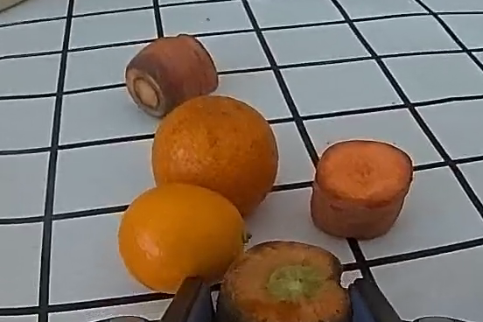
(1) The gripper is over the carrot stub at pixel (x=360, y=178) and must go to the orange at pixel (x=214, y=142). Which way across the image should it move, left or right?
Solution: left
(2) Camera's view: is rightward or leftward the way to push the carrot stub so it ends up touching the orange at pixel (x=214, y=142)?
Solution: leftward
